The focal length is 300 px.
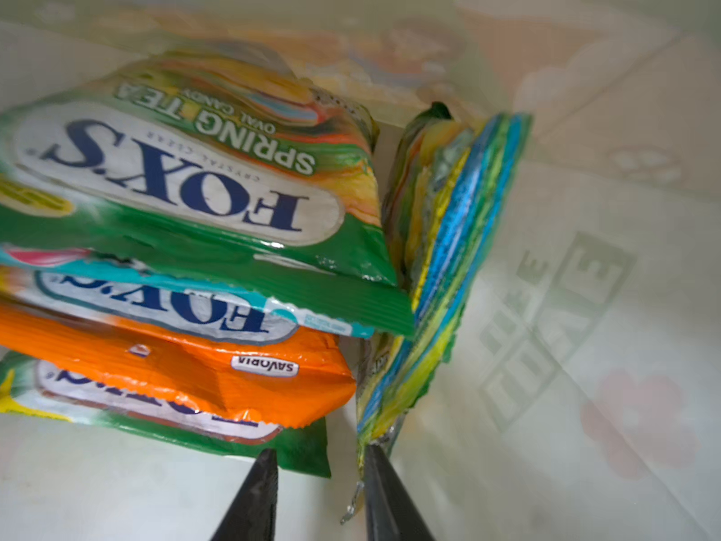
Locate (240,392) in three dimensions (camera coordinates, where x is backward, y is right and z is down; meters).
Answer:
(-0.127, -0.054, 0.051)

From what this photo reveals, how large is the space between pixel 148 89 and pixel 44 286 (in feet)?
0.260

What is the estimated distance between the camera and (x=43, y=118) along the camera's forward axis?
8.5 centimetres

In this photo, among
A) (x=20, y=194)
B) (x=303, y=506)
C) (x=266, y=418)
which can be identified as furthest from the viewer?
(x=303, y=506)

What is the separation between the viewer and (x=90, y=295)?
4.17 inches

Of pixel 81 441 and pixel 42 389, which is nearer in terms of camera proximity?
pixel 42 389

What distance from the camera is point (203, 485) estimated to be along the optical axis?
152 millimetres

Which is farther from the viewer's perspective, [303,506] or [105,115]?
[303,506]

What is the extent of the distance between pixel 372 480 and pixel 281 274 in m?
0.063

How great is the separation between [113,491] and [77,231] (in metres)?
0.140

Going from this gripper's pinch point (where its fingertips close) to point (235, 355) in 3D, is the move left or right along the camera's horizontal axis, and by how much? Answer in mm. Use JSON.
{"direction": "left", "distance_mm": 42}

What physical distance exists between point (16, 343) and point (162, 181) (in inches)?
3.17

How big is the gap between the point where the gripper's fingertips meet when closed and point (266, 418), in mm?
49

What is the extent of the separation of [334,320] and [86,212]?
83 millimetres

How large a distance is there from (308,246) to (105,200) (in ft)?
0.213

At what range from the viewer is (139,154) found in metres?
0.092

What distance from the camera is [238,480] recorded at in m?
0.159

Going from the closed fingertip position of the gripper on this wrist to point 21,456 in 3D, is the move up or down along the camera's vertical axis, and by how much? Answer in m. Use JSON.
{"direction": "down", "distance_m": 0.034}

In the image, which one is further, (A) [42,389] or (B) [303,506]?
(B) [303,506]

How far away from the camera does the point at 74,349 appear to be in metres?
0.102

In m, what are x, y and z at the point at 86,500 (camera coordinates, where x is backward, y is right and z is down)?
(-0.131, -0.142, 0.111)

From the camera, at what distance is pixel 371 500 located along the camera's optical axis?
0.254ft

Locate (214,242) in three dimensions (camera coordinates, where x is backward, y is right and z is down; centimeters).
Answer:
(-9.6, -4.9, -0.8)

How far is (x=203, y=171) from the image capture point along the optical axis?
10.2 cm

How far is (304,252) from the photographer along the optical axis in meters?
0.107

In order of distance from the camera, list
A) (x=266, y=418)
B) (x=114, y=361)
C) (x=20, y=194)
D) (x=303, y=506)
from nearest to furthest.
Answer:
(x=20, y=194)
(x=114, y=361)
(x=266, y=418)
(x=303, y=506)

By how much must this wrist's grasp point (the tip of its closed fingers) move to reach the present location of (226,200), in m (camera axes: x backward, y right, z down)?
(-0.012, -0.033, -0.079)
